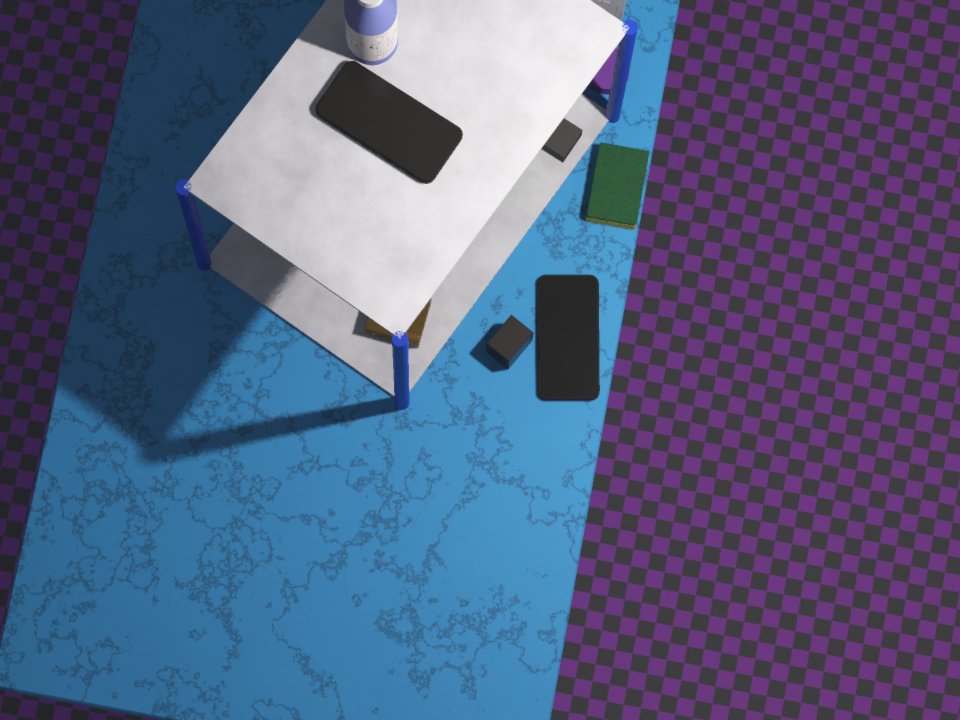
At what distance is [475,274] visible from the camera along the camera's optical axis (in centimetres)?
367.8

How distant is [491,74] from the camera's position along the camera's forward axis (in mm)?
3398

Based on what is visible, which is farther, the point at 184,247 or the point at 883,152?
the point at 883,152

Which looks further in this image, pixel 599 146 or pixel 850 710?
pixel 850 710

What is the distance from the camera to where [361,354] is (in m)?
3.655

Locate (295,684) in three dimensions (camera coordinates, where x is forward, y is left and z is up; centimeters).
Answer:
(357.8, 20.5, -36.0)

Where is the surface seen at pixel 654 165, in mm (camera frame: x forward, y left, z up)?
(4474, -242, 270)

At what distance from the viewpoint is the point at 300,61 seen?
11.146ft

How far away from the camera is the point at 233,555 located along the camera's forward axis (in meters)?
3.609

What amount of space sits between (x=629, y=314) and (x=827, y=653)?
535mm

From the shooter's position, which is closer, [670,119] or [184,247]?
[184,247]

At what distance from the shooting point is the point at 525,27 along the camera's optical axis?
11.187 ft

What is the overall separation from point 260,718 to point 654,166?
122.3 centimetres

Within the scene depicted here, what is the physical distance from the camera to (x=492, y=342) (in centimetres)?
362.1

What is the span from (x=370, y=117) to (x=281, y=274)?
354mm

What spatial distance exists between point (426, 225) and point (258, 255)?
0.374 m

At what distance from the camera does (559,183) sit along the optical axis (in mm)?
3703

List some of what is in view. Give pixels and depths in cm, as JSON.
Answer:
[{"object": "block", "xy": [562, 140], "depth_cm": 369.0}]
